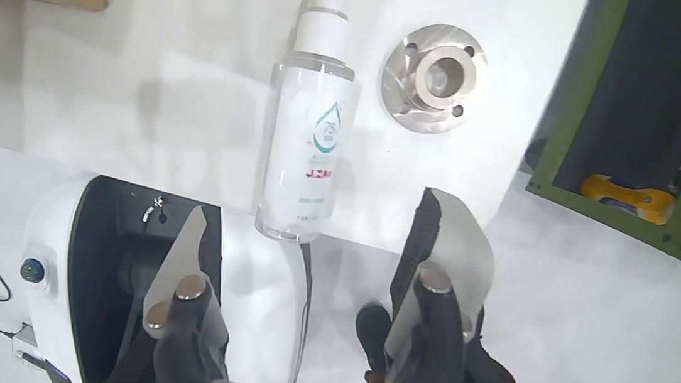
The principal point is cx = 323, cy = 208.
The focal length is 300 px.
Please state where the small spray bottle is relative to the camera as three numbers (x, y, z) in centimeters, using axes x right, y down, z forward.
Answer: (0.2, -5.7, 14.2)
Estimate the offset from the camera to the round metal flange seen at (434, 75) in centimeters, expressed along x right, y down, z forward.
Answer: (6.3, -7.1, 15.2)
